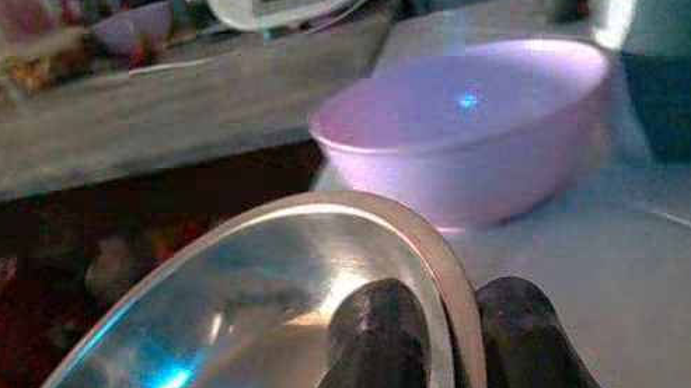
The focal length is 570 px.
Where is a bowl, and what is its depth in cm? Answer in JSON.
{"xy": [436, 147], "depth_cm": 22.6}
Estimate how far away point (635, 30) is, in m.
0.254
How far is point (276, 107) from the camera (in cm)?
58.3
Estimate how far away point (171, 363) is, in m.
0.173
